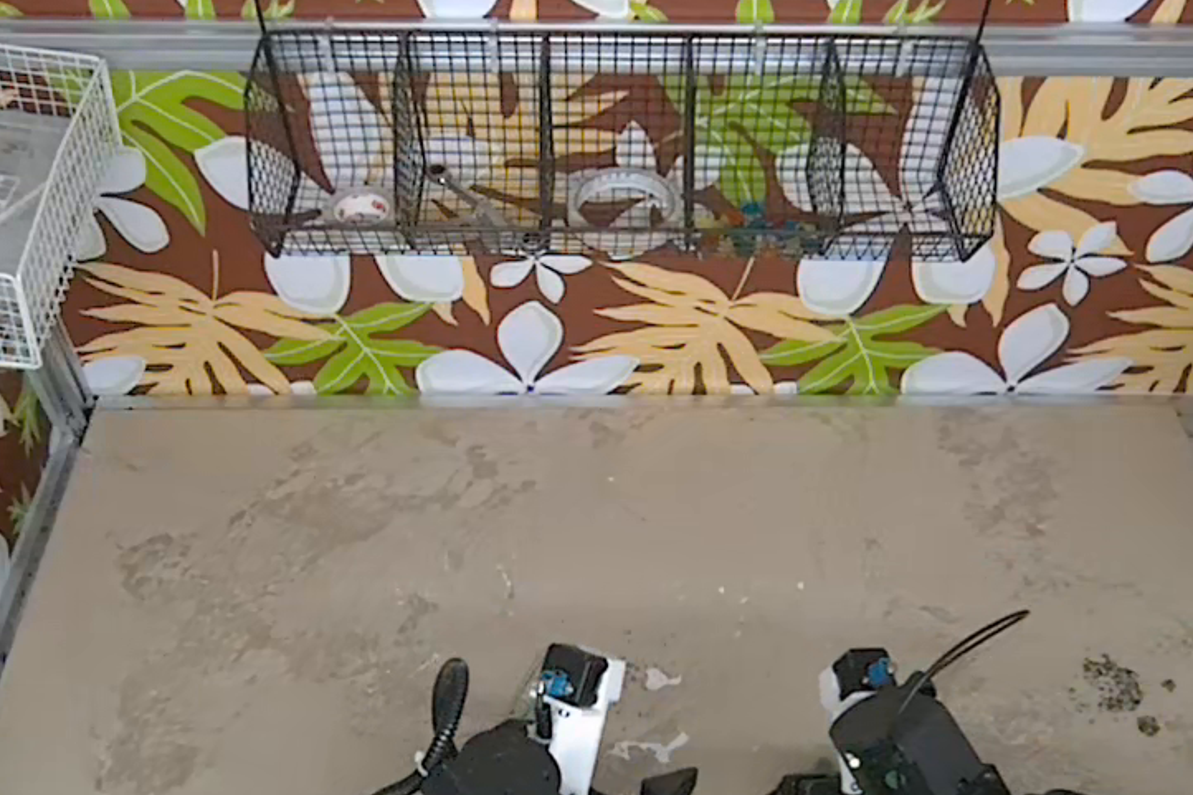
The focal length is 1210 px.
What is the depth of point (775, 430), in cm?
121.1
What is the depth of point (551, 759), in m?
0.653
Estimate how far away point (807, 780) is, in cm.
77.1
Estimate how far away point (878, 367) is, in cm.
123.9
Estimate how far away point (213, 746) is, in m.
0.988
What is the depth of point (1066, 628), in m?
1.064
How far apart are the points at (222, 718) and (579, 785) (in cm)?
40.3
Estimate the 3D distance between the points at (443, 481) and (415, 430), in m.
0.077
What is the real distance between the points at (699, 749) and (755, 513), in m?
0.258
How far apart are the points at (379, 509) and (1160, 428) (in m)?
0.785
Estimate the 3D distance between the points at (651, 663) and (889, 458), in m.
0.337
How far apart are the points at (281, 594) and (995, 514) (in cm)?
66.5
